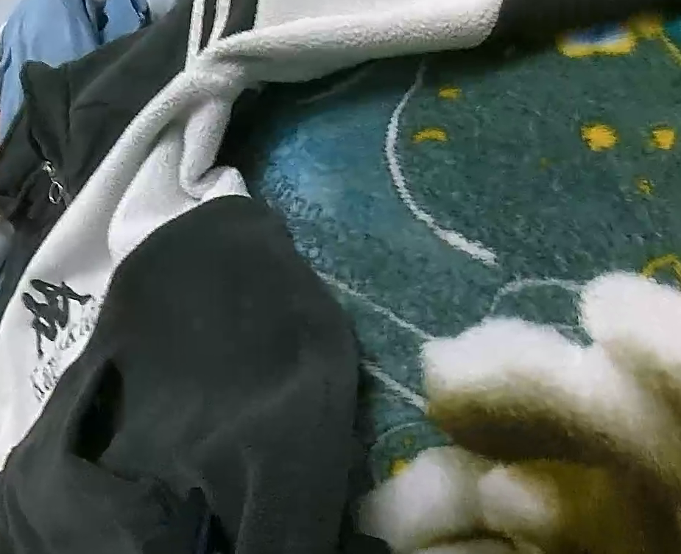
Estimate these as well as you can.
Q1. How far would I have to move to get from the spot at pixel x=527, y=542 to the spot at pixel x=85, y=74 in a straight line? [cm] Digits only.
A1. 37

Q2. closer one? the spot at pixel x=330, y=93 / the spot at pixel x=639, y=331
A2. spot at pixel x=639, y=331

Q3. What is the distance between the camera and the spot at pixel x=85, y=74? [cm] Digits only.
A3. 28

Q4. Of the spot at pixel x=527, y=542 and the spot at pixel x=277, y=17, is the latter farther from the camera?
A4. Yes.

